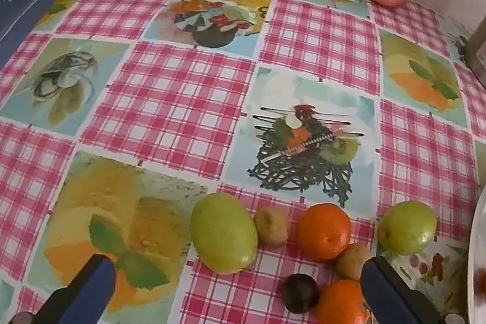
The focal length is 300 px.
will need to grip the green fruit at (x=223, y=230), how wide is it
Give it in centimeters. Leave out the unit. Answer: 3.8
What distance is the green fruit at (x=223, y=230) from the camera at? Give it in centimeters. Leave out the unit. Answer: 16.6
